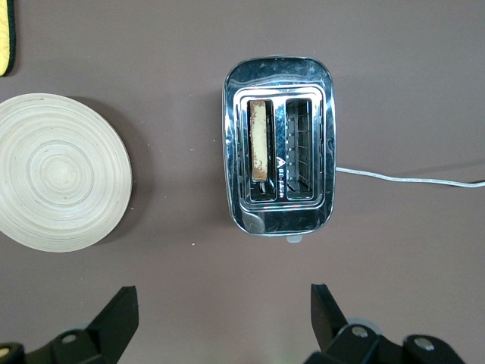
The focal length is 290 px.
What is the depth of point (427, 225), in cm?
61.0
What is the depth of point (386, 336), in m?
0.653
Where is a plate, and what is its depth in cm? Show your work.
Location: (66, 178)
Edges: (65, 97), (65, 251)
Span in pixels = 251 - 97 = 154 px
Real span: about 29.8 cm
Distance = focal length * real span / span in pixels = 290 * 29.8 / 154 = 56.1 cm
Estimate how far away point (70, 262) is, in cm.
62.0
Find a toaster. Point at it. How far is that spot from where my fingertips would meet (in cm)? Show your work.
Where the fingertips would meet: at (225, 290), depth: about 16.4 cm
Toaster: at (278, 108), depth: about 39.3 cm
Forward = object depth - fingertip depth = 39.3 - 16.4 = 22.9 cm
Right of the fingertips: about 5.7 cm
Down from the fingertips: about -16.0 cm
Distance = sqrt(forward^2 + right^2 + down^2) = sqrt(22.9^2 + 5.7^2 + (-16.0)^2) = 28.5 cm
